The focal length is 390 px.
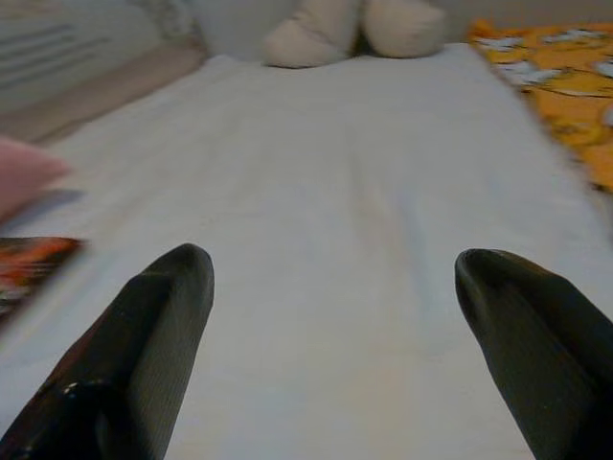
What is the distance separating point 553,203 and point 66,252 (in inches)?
18.34

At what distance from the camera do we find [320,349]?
26.0cm

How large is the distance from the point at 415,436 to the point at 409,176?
309 millimetres

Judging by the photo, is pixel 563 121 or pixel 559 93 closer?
pixel 563 121

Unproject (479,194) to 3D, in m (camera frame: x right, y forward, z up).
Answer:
(0.185, 0.411, 0.035)

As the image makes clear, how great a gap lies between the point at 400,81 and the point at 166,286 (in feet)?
2.71

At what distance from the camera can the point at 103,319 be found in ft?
0.22

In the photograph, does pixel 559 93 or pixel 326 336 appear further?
pixel 559 93

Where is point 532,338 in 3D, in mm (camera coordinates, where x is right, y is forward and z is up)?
(41, 71, -20)

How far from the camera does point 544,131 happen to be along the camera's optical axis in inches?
20.72

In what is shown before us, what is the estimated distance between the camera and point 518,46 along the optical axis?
2.978 ft

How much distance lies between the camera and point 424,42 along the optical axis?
0.94 metres

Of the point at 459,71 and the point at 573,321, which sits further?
the point at 459,71

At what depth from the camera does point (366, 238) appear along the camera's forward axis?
1.186ft

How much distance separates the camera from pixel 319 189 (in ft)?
1.49

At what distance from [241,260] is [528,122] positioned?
468mm

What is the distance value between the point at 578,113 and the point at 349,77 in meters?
0.47

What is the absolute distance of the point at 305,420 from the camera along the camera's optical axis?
0.22 meters

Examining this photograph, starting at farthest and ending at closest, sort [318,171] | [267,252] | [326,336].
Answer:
1. [318,171]
2. [267,252]
3. [326,336]

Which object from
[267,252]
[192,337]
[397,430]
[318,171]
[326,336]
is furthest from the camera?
[318,171]

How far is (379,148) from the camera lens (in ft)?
1.76

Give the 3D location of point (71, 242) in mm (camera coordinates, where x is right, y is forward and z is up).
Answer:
(-222, 371, -15)

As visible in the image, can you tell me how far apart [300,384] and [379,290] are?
97 mm
